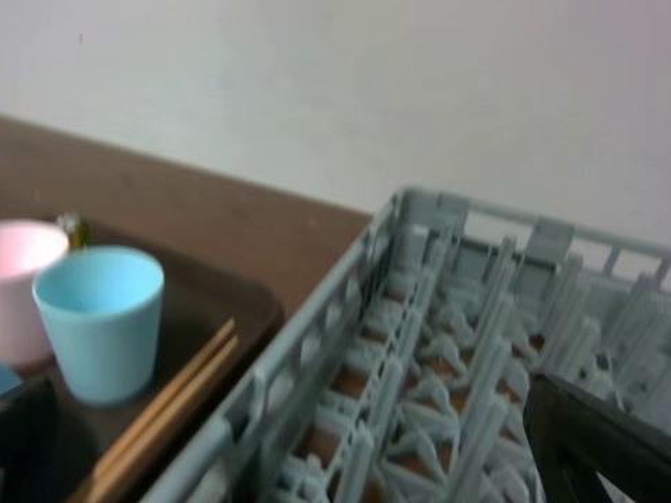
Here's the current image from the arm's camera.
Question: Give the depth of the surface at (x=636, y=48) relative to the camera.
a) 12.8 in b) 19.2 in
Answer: b

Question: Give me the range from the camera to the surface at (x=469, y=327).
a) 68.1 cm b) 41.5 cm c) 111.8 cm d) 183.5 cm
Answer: b

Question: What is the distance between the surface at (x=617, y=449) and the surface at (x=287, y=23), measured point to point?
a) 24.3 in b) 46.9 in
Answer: a

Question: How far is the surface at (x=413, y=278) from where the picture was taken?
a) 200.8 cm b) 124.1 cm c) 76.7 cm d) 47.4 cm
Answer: d

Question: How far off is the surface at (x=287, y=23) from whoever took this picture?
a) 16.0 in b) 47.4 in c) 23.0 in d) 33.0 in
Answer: c

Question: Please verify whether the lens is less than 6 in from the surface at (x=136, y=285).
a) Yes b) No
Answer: b

